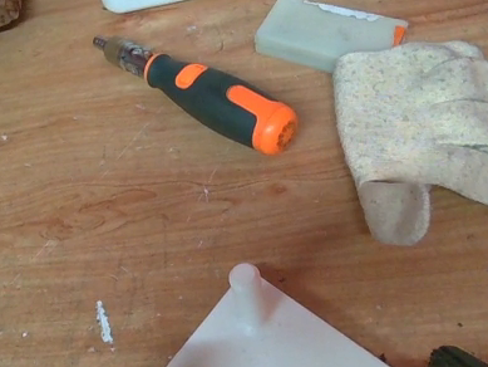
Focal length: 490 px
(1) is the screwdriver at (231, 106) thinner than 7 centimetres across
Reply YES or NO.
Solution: YES
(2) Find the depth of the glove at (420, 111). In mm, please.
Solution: The glove at (420, 111) sits about 297 millimetres away.
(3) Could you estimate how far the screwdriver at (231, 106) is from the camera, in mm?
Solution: Somewhere near 306 millimetres.
